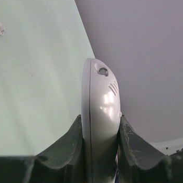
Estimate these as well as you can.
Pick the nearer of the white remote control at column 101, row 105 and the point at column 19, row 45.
the white remote control at column 101, row 105
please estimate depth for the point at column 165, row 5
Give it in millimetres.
around 716mm
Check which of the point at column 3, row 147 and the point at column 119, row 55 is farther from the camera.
the point at column 119, row 55
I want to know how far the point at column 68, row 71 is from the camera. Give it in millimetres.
around 582mm
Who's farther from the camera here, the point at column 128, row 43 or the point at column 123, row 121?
the point at column 128, row 43
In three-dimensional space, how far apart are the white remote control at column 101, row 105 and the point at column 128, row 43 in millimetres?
around 742mm
